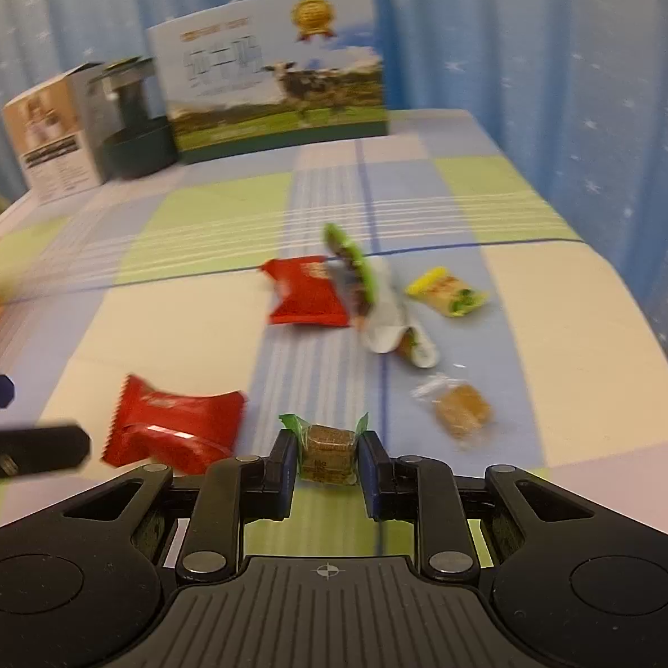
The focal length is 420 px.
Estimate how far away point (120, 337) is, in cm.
27.0
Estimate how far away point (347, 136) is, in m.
0.48
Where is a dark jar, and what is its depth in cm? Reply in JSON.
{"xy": [134, 131], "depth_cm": 48.5}
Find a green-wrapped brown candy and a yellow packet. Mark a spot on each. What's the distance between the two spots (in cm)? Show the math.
Green-wrapped brown candy: pixel (327, 450), depth ≈ 13.6 cm
Yellow packet: pixel (447, 291), depth ≈ 23.9 cm
Gap across the image ≈ 9.5 cm
Depth gap = 23.9 − 13.6 = 10.3 cm
Total distance = √(gap across the image² + depth gap²) = √(9.5² + 10.3²) = 14.0 cm
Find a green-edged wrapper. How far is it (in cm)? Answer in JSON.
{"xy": [362, 283], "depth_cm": 23.2}
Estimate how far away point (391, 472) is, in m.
0.10
